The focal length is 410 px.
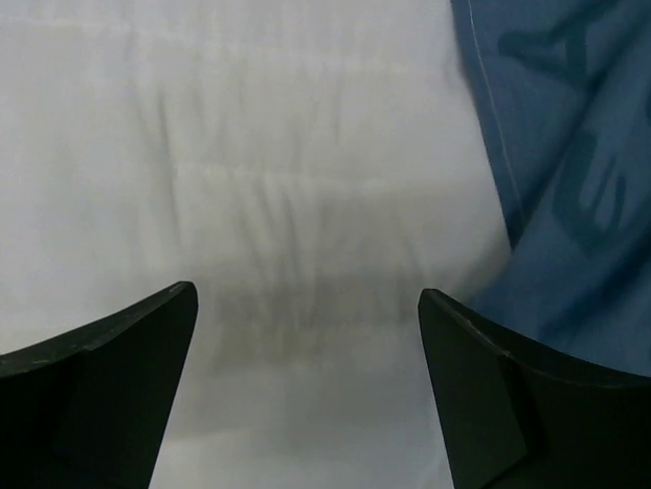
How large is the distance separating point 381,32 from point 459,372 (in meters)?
0.16

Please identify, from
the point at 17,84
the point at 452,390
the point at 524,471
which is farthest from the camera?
the point at 17,84

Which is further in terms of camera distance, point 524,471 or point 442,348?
point 442,348

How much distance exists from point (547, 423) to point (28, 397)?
3.32 inches

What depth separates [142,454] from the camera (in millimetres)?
108

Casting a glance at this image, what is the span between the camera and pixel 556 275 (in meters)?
0.19

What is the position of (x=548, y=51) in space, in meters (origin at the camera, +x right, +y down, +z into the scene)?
(0.109, -0.094, 0.201)

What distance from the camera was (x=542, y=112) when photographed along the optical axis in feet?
0.66

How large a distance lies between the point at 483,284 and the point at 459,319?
0.323 feet

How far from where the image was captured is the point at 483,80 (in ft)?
0.65

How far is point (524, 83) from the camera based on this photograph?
0.20m

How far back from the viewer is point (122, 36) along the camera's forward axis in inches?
6.73

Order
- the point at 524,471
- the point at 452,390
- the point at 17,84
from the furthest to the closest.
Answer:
1. the point at 17,84
2. the point at 452,390
3. the point at 524,471

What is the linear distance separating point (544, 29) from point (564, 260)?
113 millimetres

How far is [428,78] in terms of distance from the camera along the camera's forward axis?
0.647 feet

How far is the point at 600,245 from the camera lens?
19.3cm

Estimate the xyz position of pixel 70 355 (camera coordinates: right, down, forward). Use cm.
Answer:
(-5.1, 2.2, 8.0)

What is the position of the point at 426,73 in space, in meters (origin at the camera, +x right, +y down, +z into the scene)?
(0.048, -0.082, 0.197)

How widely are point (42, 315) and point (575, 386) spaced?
0.18 m

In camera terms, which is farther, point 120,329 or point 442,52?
point 442,52

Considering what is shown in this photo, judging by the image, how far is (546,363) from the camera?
0.08 meters

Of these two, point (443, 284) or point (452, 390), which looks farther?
point (443, 284)

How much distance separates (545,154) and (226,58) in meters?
0.16
